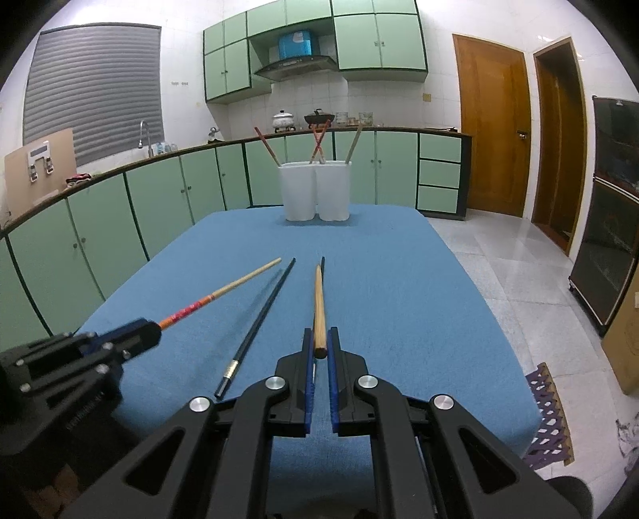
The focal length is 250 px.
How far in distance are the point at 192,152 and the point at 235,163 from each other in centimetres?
61.3

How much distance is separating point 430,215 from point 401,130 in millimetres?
803

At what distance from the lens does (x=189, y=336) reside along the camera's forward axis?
24.5 centimetres

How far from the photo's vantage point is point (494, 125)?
176.2cm

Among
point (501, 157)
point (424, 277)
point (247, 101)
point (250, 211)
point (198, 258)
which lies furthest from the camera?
point (247, 101)

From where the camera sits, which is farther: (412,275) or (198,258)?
(198,258)

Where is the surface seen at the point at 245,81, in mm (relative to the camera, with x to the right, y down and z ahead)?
(-773, -1997, 1908)

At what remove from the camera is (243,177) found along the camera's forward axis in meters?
2.320

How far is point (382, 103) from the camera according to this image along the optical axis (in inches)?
81.36

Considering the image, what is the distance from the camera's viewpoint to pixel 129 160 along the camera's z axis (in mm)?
1473

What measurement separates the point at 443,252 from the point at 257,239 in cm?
34.1

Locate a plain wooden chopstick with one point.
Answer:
[318,308]

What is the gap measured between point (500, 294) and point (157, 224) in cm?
216.2

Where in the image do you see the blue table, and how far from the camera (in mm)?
[399,288], 301 mm

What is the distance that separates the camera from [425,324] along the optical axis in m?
0.240

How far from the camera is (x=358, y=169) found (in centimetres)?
203.0

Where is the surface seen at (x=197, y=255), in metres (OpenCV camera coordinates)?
(-0.234, -0.032, 0.428)

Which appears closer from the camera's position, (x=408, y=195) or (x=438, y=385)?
(x=438, y=385)

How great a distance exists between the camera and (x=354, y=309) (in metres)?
0.273
